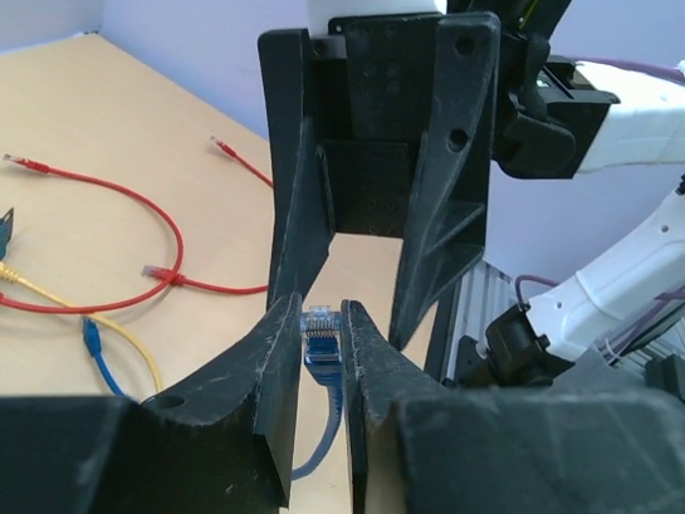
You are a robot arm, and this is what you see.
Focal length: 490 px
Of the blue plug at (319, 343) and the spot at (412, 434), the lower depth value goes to the spot at (412, 434).
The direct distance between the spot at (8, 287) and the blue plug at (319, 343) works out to 16.5 inches.
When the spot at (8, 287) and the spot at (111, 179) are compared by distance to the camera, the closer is the spot at (8, 287).
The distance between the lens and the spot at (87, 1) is 29.9 inches.
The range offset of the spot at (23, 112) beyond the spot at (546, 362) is 3.5 inches.
